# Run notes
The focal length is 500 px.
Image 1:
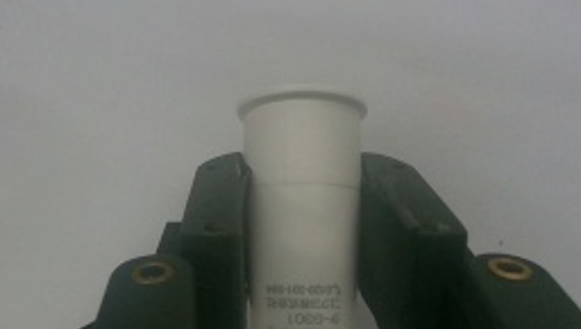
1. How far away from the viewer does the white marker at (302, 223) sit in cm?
about 8.6 centimetres
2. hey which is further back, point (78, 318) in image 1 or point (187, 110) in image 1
point (187, 110) in image 1
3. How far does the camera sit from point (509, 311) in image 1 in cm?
about 6.4 centimetres
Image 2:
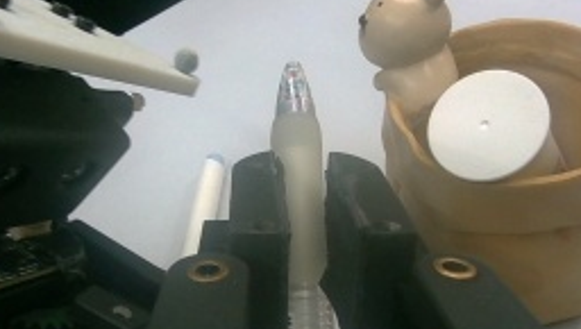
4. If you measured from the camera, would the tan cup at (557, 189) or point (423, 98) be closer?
the tan cup at (557, 189)
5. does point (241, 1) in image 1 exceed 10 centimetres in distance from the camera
yep
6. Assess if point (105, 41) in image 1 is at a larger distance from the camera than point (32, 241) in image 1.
yep
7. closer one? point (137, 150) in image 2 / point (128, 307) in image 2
point (128, 307) in image 2
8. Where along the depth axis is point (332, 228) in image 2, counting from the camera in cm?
about 9.1 centimetres
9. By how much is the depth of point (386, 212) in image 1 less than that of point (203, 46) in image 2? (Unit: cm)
31.1 centimetres
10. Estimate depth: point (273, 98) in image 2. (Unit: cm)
about 31.3 centimetres
